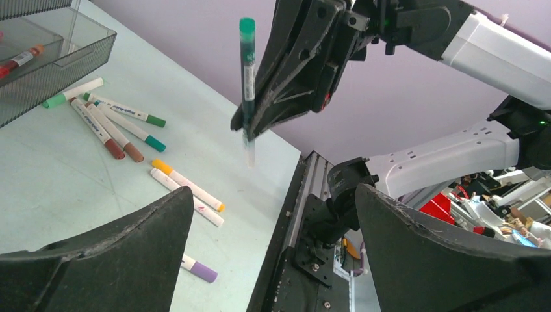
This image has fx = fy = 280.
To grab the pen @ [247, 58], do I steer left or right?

The answer is left.

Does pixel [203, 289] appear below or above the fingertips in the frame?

In the frame, pixel [203, 289] is below the fingertips.

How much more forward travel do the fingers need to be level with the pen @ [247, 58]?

Roughly 3.3 inches ahead of the tips.

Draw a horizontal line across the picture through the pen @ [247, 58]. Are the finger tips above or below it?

The finger tips appear below the pen @ [247, 58] in the picture.

